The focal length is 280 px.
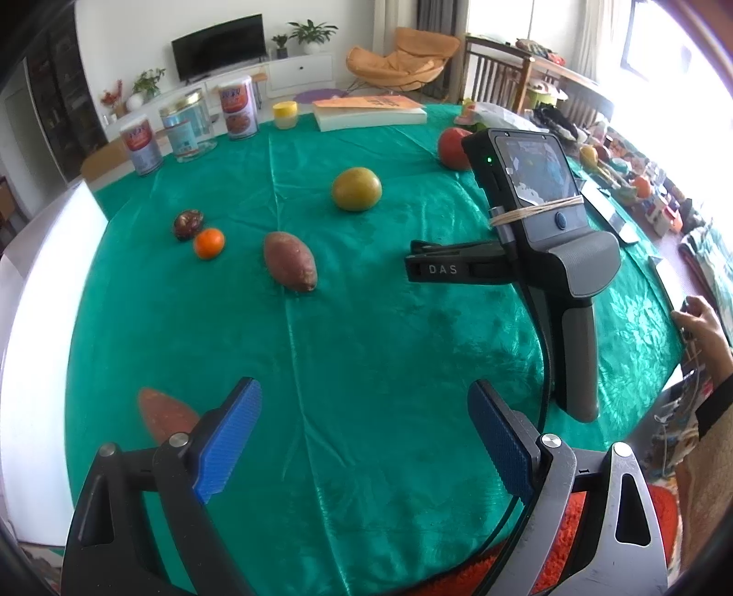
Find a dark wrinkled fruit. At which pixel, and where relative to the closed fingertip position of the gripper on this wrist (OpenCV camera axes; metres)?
(188, 224), offset (-0.206, -0.128, 0.149)

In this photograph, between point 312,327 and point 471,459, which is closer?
point 471,459

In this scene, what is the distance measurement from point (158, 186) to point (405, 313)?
46.6 centimetres

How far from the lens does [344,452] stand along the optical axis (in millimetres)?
175

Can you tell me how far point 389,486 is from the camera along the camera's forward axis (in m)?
0.16

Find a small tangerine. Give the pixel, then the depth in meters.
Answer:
(209, 244), 0.257 meters

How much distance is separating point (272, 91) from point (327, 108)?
237.9 cm

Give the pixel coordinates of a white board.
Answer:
(46, 343)

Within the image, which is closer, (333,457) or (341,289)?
(333,457)

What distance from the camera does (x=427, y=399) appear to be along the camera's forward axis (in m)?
0.20

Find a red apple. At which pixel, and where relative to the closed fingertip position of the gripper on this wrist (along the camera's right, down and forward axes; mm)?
(451, 148), offset (122, -249, 207)

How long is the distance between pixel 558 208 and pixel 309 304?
20.9 cm

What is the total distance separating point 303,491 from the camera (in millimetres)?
158

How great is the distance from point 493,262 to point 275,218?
0.24 metres

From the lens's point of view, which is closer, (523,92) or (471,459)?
(471,459)

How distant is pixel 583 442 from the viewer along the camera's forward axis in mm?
165

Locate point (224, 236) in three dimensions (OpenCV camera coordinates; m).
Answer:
(-0.157, -0.076, 0.289)

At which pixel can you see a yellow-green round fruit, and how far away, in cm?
[357,188], 27.9 cm

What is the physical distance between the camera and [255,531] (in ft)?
0.46

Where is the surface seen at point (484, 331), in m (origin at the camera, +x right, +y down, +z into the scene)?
(0.104, 0.024, 0.226)

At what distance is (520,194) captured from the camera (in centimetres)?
14.0

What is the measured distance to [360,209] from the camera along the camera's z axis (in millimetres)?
299
